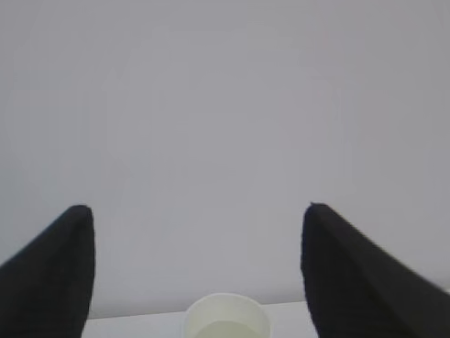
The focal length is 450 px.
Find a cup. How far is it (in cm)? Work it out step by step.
Location: (224, 322)
Edge pixels: (182, 323), (270, 323)
Span in pixels = 270 − 182 = 88 px
True span ≈ 7.7 cm
Distance from the camera = focal length × true span / span in pixels = 450 × 7.7 / 88 = 39.4 cm
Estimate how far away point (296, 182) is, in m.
0.541
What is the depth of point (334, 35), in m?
0.479
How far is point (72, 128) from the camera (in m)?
0.499
